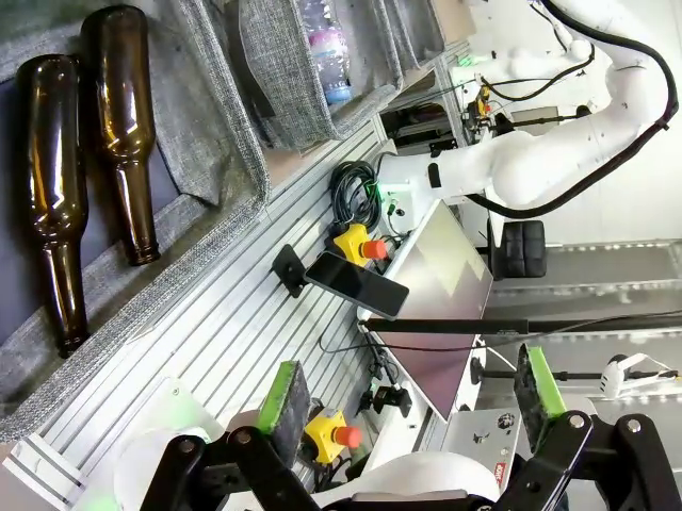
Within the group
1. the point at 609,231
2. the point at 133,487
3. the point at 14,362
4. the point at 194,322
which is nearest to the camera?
the point at 14,362

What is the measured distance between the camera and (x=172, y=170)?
0.981 feet

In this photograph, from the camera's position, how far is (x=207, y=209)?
0.327m

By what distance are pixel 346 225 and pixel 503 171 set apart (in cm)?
34.4

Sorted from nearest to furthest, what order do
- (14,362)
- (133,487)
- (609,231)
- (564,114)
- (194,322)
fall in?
(14,362), (133,487), (194,322), (564,114), (609,231)

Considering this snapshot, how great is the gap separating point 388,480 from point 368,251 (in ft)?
1.708

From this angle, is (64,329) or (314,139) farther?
(314,139)

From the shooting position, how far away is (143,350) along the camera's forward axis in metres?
0.418

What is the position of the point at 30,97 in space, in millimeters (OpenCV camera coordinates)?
(-189, -100, 164)

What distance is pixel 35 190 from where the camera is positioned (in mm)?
176

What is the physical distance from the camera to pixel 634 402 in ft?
6.354

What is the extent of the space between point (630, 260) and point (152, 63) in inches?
156.14

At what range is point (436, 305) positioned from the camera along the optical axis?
37.69 inches

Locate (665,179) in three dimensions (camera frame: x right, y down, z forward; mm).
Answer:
(2924, -741, 2544)

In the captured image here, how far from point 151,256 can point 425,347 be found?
0.739 m

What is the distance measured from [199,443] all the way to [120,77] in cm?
25.0

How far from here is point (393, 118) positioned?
2206 millimetres

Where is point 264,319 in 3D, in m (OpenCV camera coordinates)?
(-0.122, 0.093, 0.603)

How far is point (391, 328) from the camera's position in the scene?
2.067 ft

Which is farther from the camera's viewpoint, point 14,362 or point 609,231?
point 609,231

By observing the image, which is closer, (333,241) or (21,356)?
(21,356)

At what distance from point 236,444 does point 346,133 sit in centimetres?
34.7

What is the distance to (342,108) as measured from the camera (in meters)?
0.489
